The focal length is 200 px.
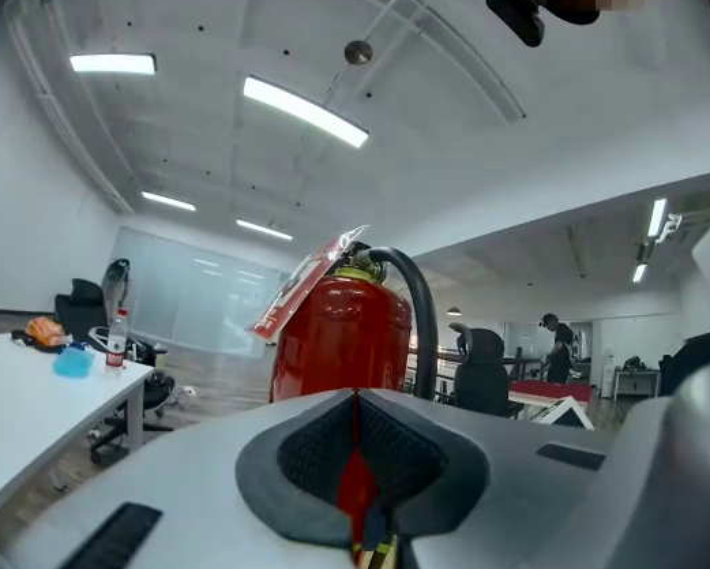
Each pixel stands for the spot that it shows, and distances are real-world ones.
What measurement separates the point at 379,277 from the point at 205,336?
5.350 metres

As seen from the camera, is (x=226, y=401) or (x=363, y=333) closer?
(x=363, y=333)

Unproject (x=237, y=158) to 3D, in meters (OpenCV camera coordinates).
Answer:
(-2.235, -2.415, 3.295)

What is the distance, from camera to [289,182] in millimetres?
3888

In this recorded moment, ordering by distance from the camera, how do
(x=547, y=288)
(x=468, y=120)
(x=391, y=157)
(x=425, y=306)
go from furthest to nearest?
(x=547, y=288)
(x=391, y=157)
(x=468, y=120)
(x=425, y=306)

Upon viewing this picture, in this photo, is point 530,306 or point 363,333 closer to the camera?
point 363,333

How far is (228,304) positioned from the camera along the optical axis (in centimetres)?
447.3

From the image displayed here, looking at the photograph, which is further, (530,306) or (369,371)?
(530,306)

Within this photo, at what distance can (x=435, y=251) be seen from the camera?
240.4cm

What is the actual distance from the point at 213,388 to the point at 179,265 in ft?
11.202

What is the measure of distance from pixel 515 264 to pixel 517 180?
11.021 feet

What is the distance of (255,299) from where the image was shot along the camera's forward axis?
4.818 meters

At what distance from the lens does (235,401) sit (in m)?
2.053

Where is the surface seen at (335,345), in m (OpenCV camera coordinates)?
(-0.015, 0.047, 0.154)

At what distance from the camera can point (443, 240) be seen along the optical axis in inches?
89.84

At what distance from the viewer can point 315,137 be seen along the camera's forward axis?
9.011ft

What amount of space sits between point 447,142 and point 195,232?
554.1cm

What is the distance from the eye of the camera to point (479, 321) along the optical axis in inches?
208.66

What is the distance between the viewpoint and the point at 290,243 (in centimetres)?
535.2

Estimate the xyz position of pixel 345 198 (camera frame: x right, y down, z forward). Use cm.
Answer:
(-19.6, -178.1, 408.7)

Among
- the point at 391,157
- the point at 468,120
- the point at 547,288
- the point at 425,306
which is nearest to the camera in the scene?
the point at 425,306

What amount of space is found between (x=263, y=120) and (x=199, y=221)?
10.594 ft

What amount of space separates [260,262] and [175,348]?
2825 millimetres
